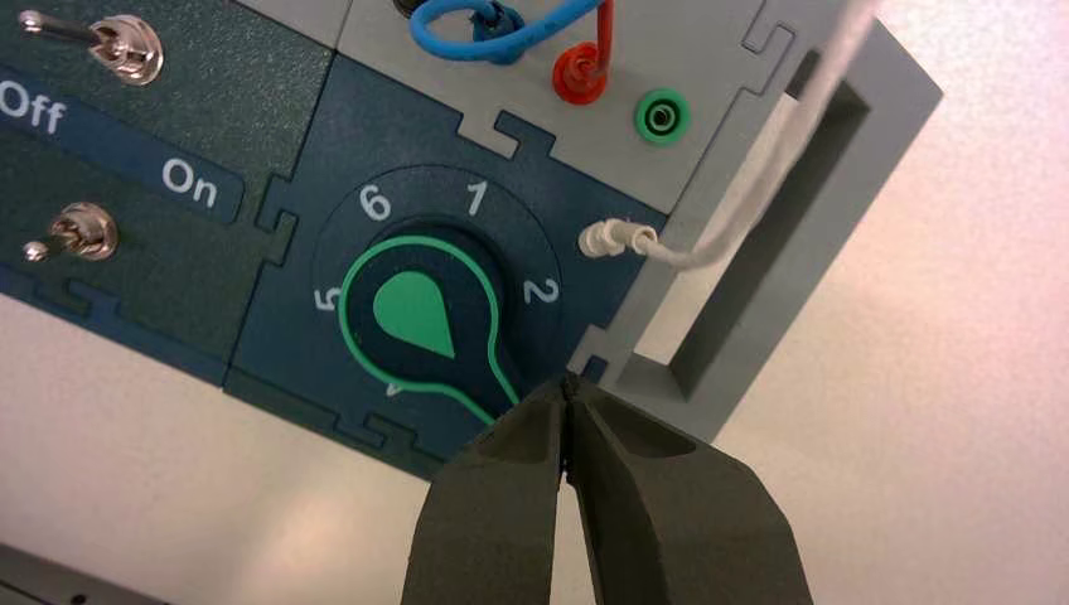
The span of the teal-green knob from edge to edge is 4.1 cm.
